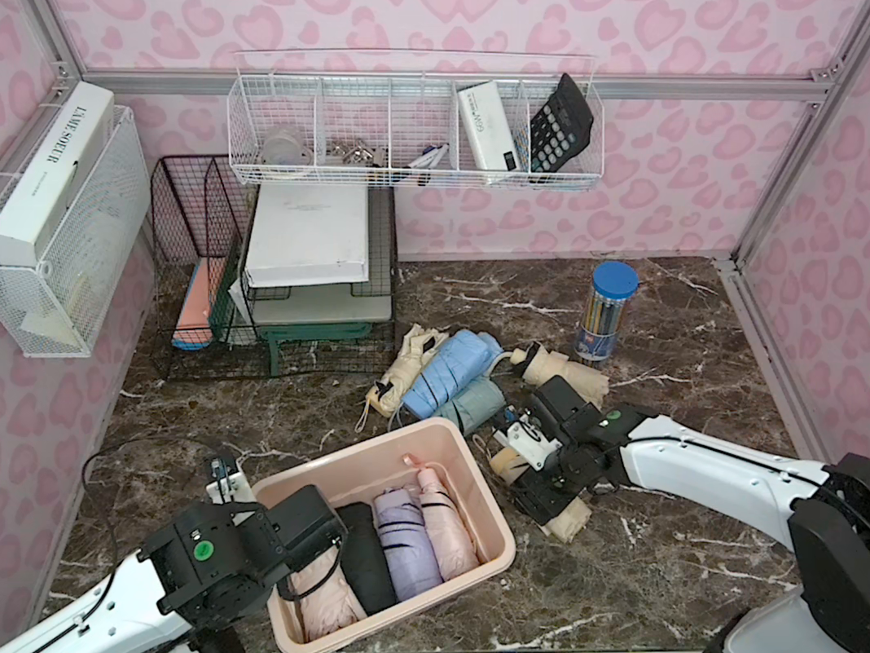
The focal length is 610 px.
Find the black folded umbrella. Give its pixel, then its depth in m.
(368, 568), 0.814 m
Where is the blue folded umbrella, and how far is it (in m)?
(463, 356), 0.992 m
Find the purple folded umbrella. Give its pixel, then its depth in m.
(413, 566), 0.815 m
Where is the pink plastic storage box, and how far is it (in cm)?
(442, 445), 83.9 cm
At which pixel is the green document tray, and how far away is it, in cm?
(350, 311), 94.2 cm
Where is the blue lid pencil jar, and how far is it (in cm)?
(614, 284), 91.4 cm
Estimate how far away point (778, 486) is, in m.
0.492
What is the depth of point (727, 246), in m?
1.261
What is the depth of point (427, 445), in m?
0.836
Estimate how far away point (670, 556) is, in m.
0.861
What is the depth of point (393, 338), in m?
1.100
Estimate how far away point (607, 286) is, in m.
0.914
